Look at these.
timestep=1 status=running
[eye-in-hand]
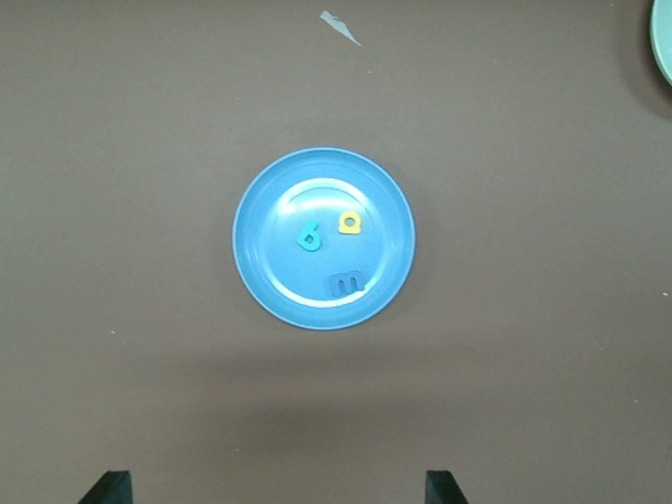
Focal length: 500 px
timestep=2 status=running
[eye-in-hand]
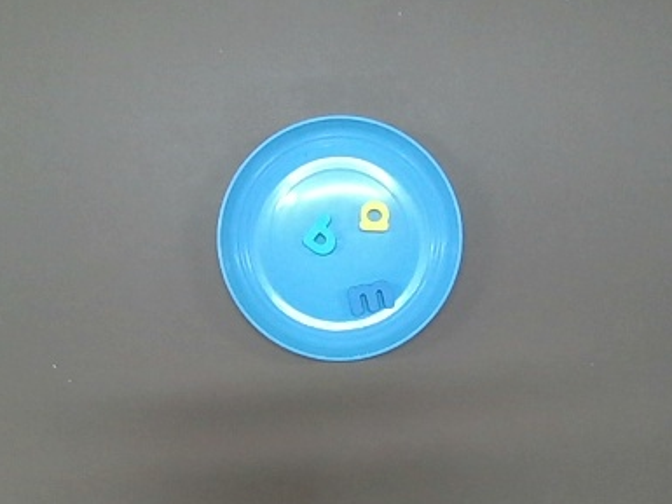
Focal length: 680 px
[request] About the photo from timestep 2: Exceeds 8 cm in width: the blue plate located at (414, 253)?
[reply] Yes
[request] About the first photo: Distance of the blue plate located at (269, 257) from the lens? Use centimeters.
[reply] 56.3
